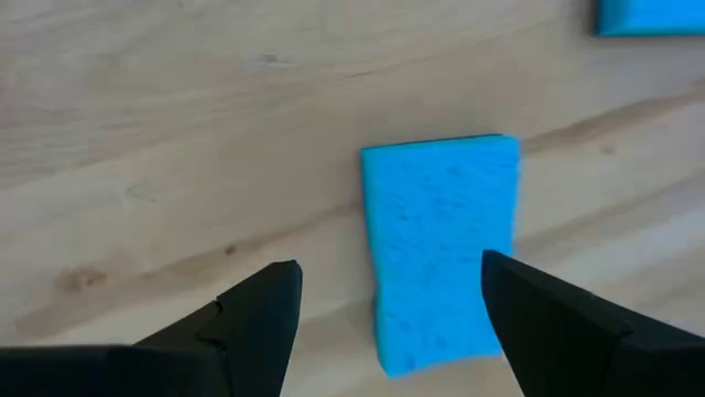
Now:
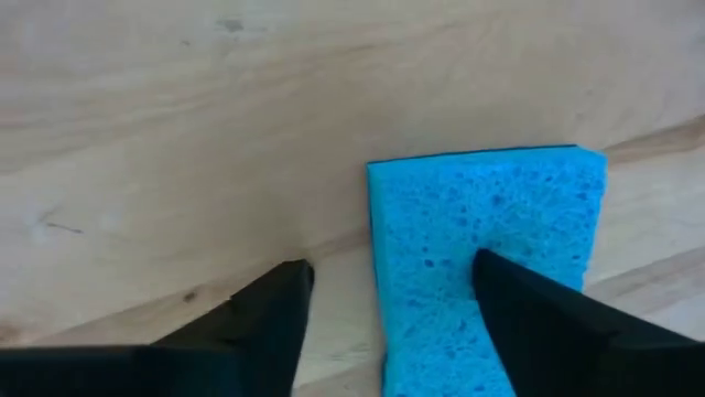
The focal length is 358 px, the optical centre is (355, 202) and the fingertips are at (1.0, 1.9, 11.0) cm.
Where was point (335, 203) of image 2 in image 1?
[335, 179]
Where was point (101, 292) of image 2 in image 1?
[166, 246]
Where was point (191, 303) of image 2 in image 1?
[230, 256]
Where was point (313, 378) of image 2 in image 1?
[317, 313]
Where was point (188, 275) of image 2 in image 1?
[229, 234]
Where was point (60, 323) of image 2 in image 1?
[136, 268]
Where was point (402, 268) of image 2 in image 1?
[388, 228]
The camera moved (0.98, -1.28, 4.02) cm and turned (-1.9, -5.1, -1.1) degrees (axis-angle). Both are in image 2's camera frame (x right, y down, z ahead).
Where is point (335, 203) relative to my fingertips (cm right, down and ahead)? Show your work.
Match in image 1: (335, 179)
Lens distortion: small
Without the rotation = (335, 179) rotated by (1.9, 5.1, 1.1) degrees = (367, 167)
Parallax in y = 167 - 203 = -36 px
Pixels from centre = 167 - 202 = -35 px
Depth = (focal length * move down - pixels from centre * move ahead) / parallax = (358 * (-1.28) - (-35) * 4.02) / (-36) = (-458.24 - (-140.7)) / (-36) = -317.54 / (-36) = 8.8 cm
Right of the camera = (x - centre x) * depth / focal length = (335 - 355) * 8.8 / 358 = -0.5 cm
Down from the camera = (y - centre y) * depth / focal length = (203 - 202) * 8.8 / 358 = 0.0 cm
Offset = (right, down, depth) - fingertips = (-0.5, 0.0, 8.8) - (1.0, 1.9, 11.0) = (-1.5, -1.9, -2.2) cm
Is that point where the fingertips would close? no
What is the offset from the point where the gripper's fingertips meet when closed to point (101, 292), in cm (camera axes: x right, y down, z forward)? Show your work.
Match in image 1: (166, 246)
Lens distortion: small
Without the rotation = (166, 246) rotated by (1.9, 5.1, 1.1) degrees = (205, 229)
Parallax in x = 205 - 101 = 104 px
Pixels from centre = 205 - 355 = -150 px
Depth = (focal length * move right - pixels from centre * move ahead) / parallax = (358 * 0.98 - (-150) * 4.02) / 104 = (350.84 - (-603)) / 104 = 953.84 / 104 = 9.2 cm
Right of the camera = (x - centre x) * depth / focal length = (101 - 355) * 9.2 / 358 = -6.5 cm
Down from the camera = (y - centre y) * depth / focal length = (292 - 202) * 9.2 / 358 = 2.3 cm
Offset = (right, down, depth) - fingertips = (-6.5, 2.3, 9.2) - (1.0, 1.9, 11.0) = (-7.5, 0.4, -1.8) cm
Is that point where the fingertips would close? no
